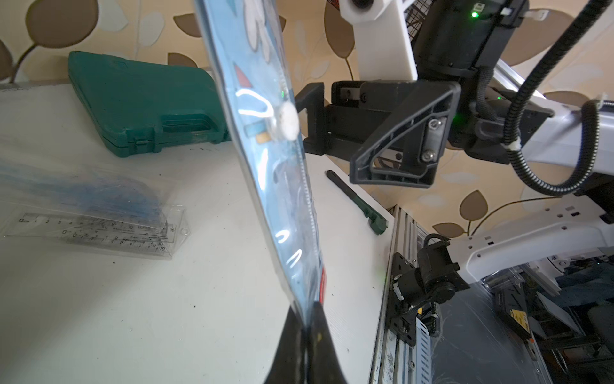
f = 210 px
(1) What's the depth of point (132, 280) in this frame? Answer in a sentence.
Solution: The depth of point (132, 280) is 26.9 cm.
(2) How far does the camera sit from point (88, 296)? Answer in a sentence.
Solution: In camera coordinates, point (88, 296) has a depth of 24.1 cm.
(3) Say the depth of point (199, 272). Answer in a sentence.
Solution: Point (199, 272) has a depth from the camera of 31.1 cm.
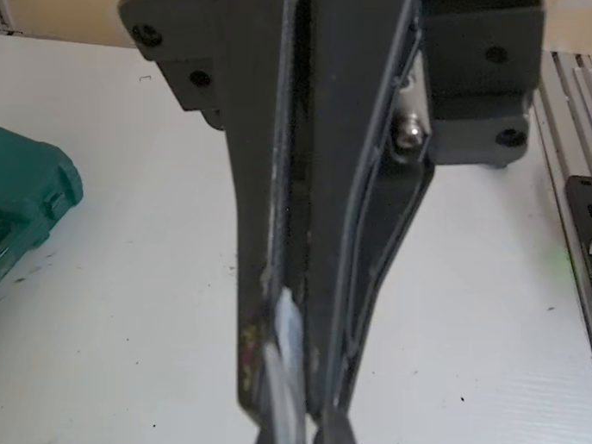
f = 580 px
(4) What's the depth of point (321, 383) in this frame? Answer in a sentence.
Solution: The depth of point (321, 383) is 10.4 cm.
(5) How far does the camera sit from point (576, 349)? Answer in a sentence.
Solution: In camera coordinates, point (576, 349) has a depth of 49.0 cm.
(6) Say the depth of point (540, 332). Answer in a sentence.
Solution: Point (540, 332) has a depth from the camera of 49.9 cm.
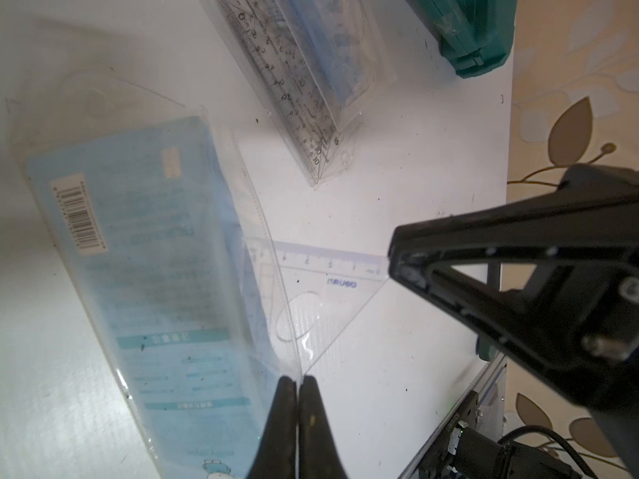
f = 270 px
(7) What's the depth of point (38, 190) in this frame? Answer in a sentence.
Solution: The depth of point (38, 190) is 10.3 cm.
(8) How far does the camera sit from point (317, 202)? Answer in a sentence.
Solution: In camera coordinates, point (317, 202) has a depth of 21.5 cm.
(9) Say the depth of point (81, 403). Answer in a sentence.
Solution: Point (81, 403) has a depth from the camera of 12.1 cm.
